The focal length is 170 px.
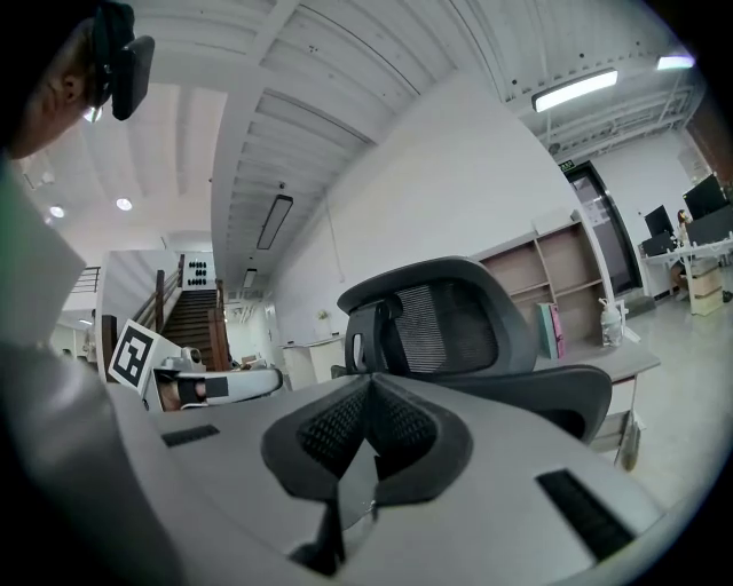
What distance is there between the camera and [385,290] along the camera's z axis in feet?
0.744

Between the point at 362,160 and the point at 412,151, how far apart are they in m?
0.623

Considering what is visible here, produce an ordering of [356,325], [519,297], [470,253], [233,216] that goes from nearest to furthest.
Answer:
1. [356,325]
2. [519,297]
3. [470,253]
4. [233,216]

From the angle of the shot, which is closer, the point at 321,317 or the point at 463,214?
the point at 463,214

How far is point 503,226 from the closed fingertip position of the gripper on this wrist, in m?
1.092

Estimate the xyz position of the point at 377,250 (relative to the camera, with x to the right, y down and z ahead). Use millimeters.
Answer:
(52, -346, 1458)

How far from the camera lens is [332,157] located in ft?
5.326

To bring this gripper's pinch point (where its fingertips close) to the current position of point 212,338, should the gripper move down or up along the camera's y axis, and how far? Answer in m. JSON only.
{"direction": "down", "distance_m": 0.498}

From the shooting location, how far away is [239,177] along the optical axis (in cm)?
148.1

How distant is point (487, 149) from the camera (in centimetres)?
77.5

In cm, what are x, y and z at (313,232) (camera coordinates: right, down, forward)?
(-79.5, -79.0, 224.3)

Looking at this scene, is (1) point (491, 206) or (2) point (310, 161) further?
(2) point (310, 161)

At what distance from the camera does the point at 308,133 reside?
1277 mm

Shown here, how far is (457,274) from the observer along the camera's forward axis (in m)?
0.181

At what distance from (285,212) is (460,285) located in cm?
223.2

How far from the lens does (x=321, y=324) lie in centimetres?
216.5

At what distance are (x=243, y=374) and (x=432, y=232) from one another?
1.211 metres

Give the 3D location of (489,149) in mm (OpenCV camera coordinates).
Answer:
(731, -874, 765)

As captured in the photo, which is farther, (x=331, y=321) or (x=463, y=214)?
(x=331, y=321)

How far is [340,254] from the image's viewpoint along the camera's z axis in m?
1.817

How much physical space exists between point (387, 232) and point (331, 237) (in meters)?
0.823

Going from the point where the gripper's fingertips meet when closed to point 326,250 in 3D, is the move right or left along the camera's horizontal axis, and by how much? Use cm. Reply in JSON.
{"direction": "left", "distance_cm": 51.9}

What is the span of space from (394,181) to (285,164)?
49.70 inches

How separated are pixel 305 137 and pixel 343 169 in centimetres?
56.8

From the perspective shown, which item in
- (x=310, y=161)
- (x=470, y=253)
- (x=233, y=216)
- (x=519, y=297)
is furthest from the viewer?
(x=233, y=216)

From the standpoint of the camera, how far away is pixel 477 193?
0.877 m

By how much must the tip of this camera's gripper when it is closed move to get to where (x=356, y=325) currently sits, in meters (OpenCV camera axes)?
(-0.012, -0.006, 0.119)
